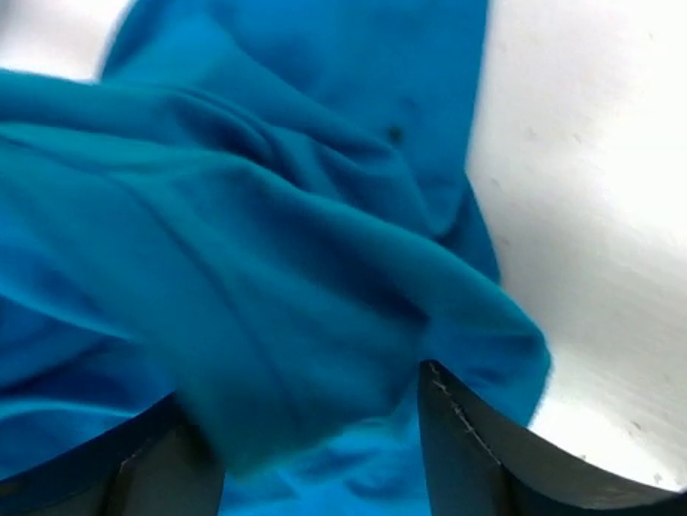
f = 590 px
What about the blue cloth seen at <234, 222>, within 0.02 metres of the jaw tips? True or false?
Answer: False.
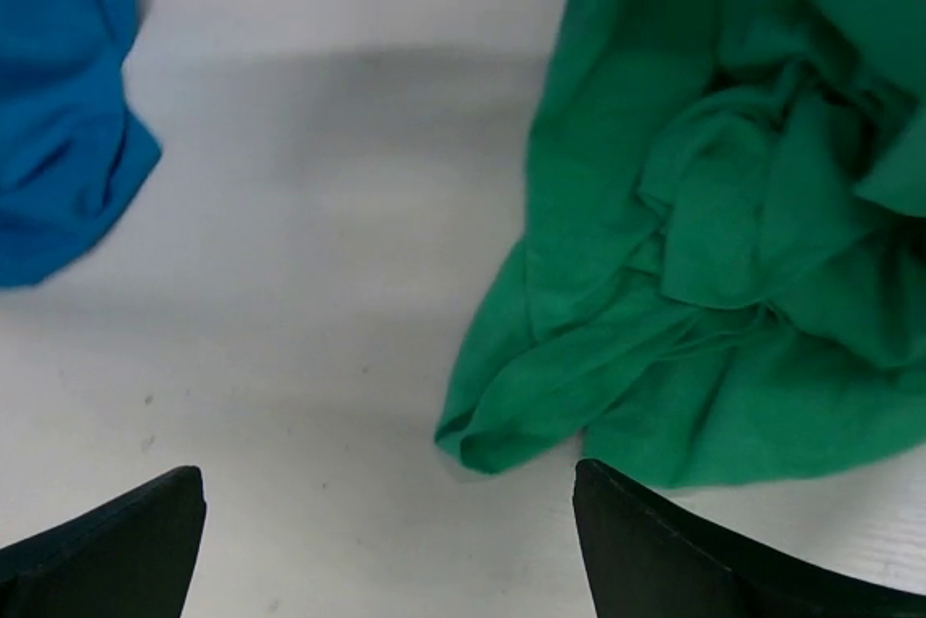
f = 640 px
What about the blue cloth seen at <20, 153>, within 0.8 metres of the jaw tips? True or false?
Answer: True.
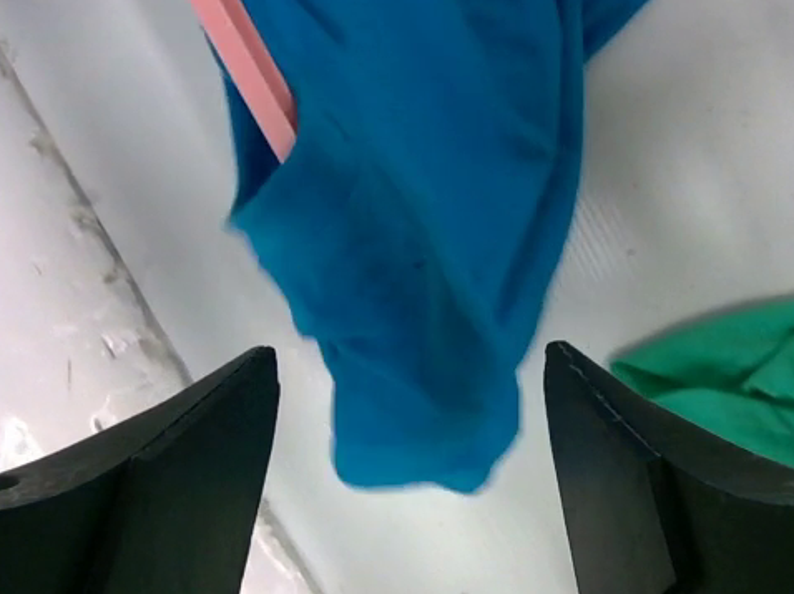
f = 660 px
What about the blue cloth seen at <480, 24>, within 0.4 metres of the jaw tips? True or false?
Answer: True.
